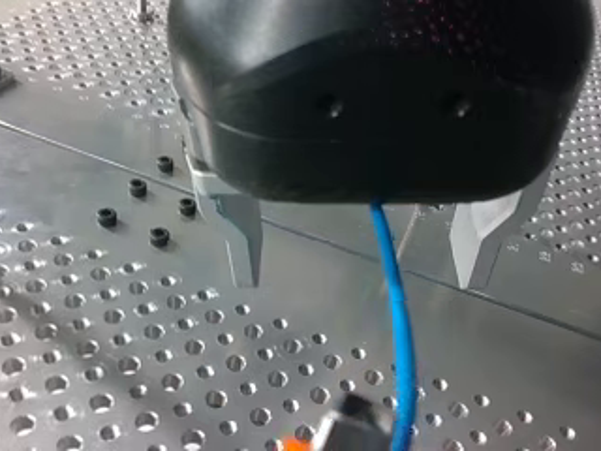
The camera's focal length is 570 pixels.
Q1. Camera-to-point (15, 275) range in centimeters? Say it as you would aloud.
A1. Twenty-seven centimetres

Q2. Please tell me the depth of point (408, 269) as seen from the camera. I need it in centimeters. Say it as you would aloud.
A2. Thirty-two centimetres

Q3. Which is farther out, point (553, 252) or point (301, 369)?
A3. Point (553, 252)

